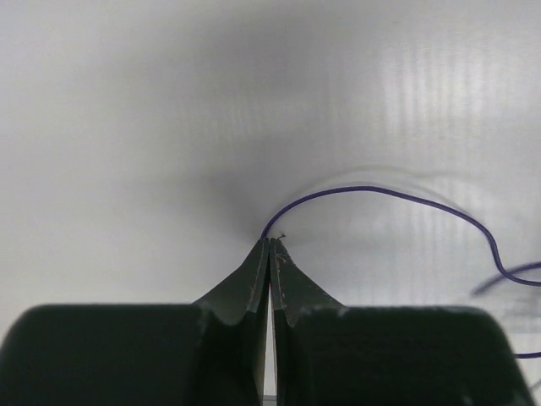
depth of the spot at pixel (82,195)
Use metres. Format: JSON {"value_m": 0.156}
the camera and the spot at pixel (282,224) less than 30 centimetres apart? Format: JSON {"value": true}
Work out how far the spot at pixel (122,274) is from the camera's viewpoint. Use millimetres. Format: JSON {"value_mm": 168}
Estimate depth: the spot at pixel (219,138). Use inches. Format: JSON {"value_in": 5.3}
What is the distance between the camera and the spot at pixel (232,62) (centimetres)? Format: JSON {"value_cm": 12.4}
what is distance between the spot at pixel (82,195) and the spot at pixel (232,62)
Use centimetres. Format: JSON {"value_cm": 9.5}
